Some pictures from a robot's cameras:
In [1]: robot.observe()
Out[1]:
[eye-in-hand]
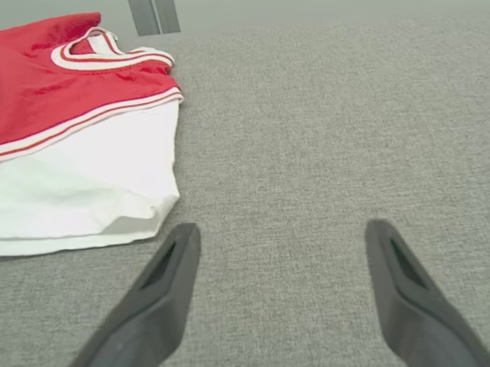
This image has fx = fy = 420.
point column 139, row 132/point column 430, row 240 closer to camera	point column 430, row 240
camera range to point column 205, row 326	6.7 inches
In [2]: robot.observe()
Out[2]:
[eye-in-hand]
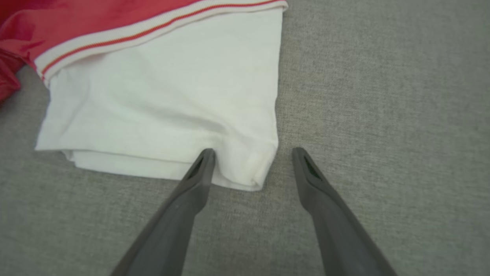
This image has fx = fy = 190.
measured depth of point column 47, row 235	3.8 inches
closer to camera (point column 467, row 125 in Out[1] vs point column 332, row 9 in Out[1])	point column 467, row 125 in Out[1]
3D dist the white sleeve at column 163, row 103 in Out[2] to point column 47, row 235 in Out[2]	3.6 inches
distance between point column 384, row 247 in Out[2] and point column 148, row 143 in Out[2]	5.1 inches
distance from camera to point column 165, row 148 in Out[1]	9.6 inches
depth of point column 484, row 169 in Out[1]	8.6 inches
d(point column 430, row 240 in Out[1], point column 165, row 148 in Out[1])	6.0 inches
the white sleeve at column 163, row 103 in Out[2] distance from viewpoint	4.1 inches
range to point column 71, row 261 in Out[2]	3.7 inches
